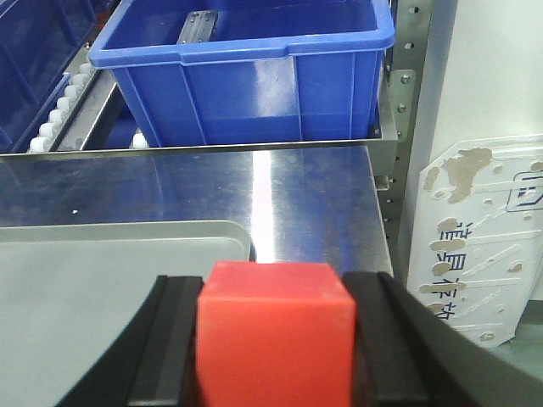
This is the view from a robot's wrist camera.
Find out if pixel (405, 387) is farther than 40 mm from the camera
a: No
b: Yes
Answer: b: Yes
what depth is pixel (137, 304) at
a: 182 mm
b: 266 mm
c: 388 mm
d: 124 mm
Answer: c: 388 mm
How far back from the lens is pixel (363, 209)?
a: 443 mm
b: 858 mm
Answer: a: 443 mm
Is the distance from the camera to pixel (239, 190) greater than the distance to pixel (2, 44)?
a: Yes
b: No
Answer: b: No
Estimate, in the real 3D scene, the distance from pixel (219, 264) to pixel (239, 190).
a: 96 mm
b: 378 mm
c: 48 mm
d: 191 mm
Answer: b: 378 mm
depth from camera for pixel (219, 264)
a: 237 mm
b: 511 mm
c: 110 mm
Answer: c: 110 mm
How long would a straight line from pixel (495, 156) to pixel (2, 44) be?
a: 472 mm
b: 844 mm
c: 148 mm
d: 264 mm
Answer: b: 844 mm
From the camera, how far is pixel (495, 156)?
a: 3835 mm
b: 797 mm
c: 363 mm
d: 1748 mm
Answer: b: 797 mm
